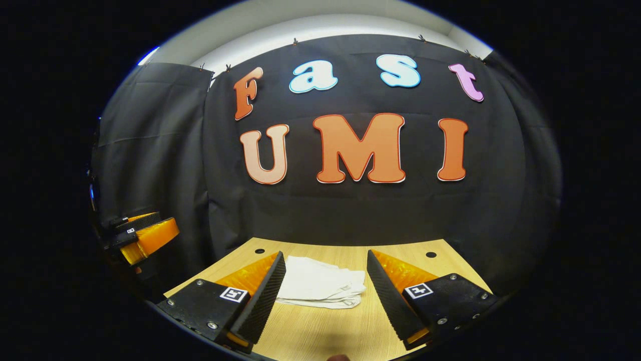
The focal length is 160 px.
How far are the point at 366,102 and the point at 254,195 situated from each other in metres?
0.715

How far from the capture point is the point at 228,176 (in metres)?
0.755

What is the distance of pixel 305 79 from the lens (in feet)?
1.823

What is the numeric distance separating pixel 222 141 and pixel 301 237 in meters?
0.727

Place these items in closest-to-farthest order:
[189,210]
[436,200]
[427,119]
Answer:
[427,119]
[436,200]
[189,210]

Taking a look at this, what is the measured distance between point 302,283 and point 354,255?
0.284 meters

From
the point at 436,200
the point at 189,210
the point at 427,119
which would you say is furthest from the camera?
the point at 189,210

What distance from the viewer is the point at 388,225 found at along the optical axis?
0.654 metres

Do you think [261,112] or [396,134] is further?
[261,112]

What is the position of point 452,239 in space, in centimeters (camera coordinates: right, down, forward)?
(71.0, 34.0, 60.0)

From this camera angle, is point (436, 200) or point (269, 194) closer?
point (436, 200)

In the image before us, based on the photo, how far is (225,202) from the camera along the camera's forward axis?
2.494 feet

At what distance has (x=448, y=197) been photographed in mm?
555

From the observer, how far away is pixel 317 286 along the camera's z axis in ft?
1.384

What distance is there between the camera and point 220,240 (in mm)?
774

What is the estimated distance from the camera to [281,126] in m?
0.635

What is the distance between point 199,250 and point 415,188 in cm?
124.8

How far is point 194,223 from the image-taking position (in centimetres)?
69.6

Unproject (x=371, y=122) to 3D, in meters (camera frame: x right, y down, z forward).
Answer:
(0.187, -0.265, 0.539)

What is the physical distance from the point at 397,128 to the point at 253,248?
896 millimetres

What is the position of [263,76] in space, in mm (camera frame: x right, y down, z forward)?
(-302, -627, 606)

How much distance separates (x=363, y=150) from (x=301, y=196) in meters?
0.344
